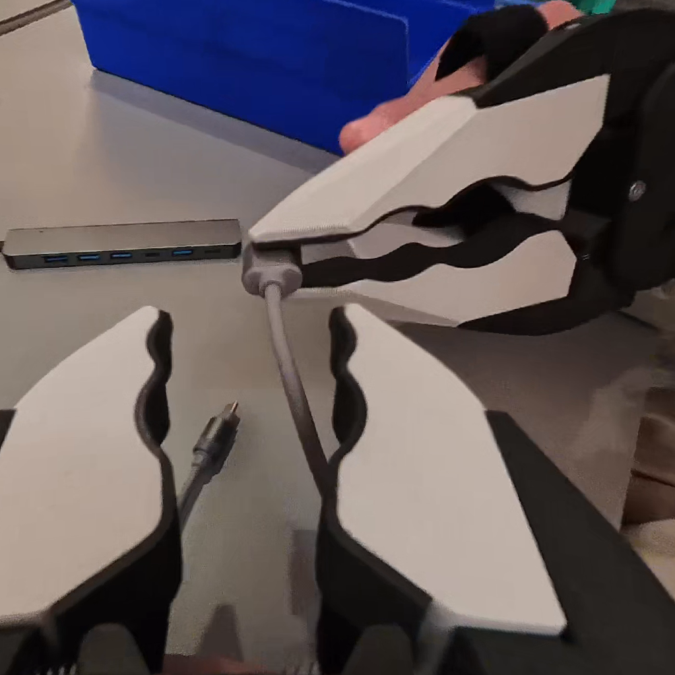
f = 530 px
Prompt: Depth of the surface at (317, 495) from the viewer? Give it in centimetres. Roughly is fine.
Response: 23 centimetres

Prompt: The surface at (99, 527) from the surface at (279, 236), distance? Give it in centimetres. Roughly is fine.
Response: 9 centimetres

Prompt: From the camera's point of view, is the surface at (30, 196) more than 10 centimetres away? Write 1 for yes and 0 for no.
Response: 1

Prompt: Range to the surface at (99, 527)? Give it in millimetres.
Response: 66 millimetres

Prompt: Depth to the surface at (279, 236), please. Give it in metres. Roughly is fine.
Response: 0.14 metres

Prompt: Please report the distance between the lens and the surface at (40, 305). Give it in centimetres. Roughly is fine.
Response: 27 centimetres

